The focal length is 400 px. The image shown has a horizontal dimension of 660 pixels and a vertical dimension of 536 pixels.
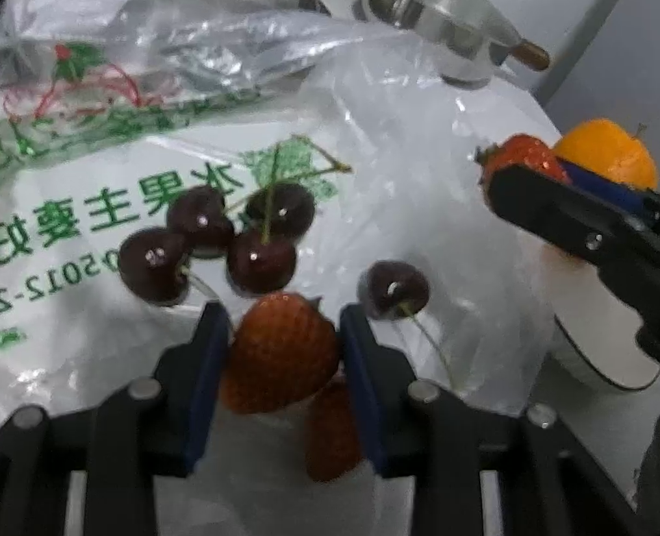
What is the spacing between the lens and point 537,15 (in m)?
0.597

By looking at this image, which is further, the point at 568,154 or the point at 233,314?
the point at 568,154

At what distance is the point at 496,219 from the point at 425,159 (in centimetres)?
4.6

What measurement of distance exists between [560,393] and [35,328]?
0.257 meters

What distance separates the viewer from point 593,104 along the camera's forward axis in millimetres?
469

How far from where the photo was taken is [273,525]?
0.116 meters

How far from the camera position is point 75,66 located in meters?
0.128

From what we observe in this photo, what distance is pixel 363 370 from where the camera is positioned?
93 mm

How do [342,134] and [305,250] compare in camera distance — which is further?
[342,134]

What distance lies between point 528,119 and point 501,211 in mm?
328

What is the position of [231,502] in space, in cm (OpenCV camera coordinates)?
(-3.0, 8.1, 11.6)

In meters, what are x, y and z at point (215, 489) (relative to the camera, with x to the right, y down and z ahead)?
(-0.036, 0.076, 0.116)

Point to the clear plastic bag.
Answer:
(37, 200)

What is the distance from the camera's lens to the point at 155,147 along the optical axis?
0.578 feet

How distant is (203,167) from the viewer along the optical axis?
0.181 metres

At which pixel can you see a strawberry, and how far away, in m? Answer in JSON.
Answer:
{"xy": [280, 356], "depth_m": 0.109}

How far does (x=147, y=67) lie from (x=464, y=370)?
20.3 centimetres

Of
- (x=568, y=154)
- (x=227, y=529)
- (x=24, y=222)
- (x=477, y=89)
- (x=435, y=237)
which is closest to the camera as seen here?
(x=227, y=529)

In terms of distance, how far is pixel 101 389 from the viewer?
0.384 ft
